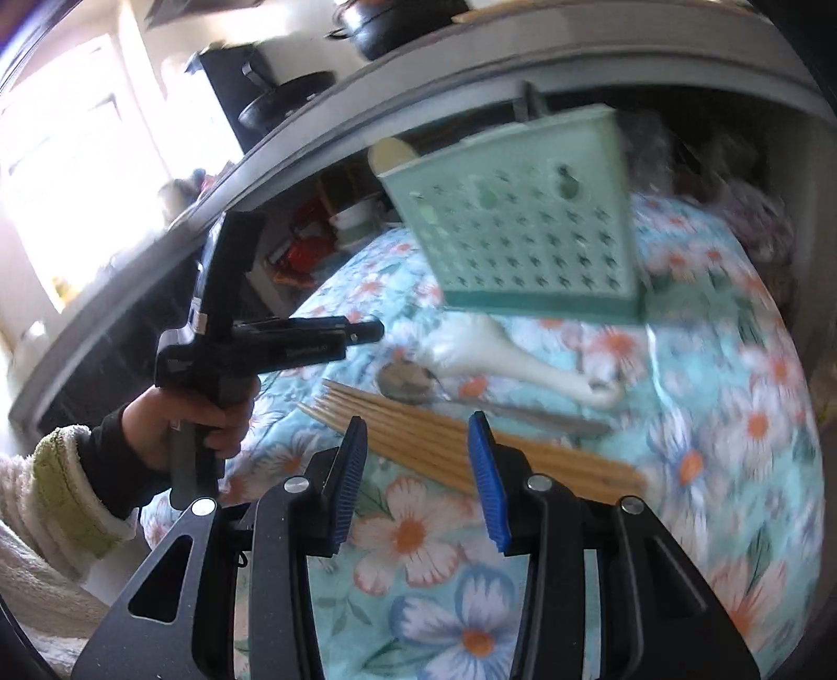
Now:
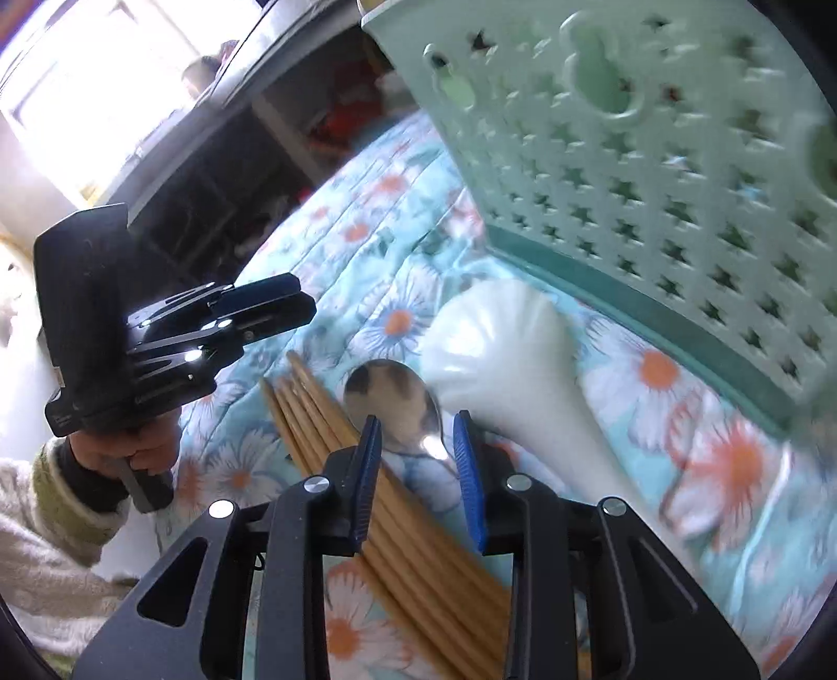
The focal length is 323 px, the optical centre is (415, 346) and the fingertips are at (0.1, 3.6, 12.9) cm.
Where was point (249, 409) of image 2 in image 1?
[293, 421]
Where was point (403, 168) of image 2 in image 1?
[376, 276]
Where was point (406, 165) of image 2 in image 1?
[379, 274]
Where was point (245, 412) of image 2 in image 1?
[289, 423]
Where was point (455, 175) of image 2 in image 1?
[417, 273]
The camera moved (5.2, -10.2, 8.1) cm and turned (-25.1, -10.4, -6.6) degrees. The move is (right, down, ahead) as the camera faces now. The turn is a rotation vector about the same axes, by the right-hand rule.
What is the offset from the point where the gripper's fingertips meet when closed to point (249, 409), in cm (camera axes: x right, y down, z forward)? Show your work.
Match in image 1: (293, 421)
Lens distortion: large, but it has little effect on this depth
Corrected for the turn = (293, 421) rotated by (25.1, 10.4, 6.6) degrees = (357, 266)
Disparity in y = 266 − 409 = -143 px
Pixels from centre = 266 − 346 = -80 px
Depth = (focal length × move down − pixels from centre × move ahead) ÷ disparity = (323 × (-10.2) − (-80) × 8.1) ÷ (-143) = (-3294.6 − (-648)) ÷ (-143) = -2646.6 ÷ (-143) = 18.5 cm
Right of the camera ≈ -10.6 cm
Down from the camera ≈ 4.1 cm
From the fingertips = (right, down, depth) − fingertips = (-10.6, 4.1, 18.5) − (0.1, 3.6, 12.9) = (-10.7, 0.5, 5.6) cm
Would closing now pinch that exact spot? no
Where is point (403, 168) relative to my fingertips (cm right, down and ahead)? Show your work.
Match in image 1: (376, 276)
Lens distortion: too large to triangulate
Estimated depth ≈ 26.1 cm
Right of the camera ≈ -1.1 cm
Down from the camera ≈ -16.1 cm
From the fingertips = (right, down, depth) − fingertips = (-1.1, -16.1, 26.1) − (0.1, 3.6, 12.9) = (-1.2, -19.7, 13.2) cm
Would closing now pinch that exact spot? no
